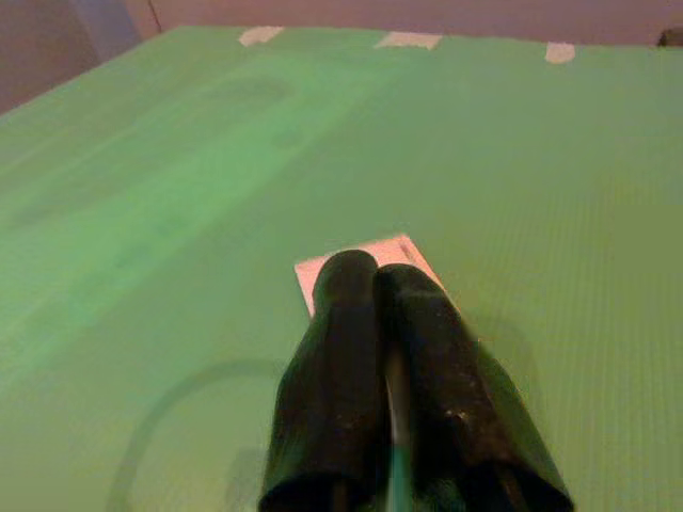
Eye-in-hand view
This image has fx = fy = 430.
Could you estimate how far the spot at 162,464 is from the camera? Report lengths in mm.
Around 141 millimeters.
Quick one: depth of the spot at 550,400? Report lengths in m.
Looks like 0.142 meters.
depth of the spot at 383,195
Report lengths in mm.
Approximately 226 millimeters.
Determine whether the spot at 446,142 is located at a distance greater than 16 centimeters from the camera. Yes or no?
yes
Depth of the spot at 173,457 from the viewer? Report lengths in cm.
Looks like 14.2 centimeters.
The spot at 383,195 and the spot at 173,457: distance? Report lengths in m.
Around 0.150 meters.
